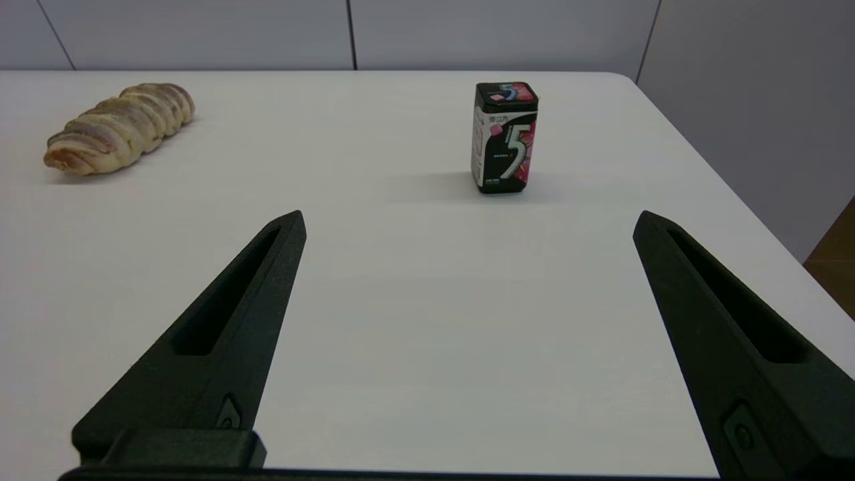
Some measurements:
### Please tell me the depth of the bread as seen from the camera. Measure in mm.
Around 385 mm.

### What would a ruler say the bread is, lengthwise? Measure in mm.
Around 145 mm.

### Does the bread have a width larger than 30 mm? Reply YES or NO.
YES.

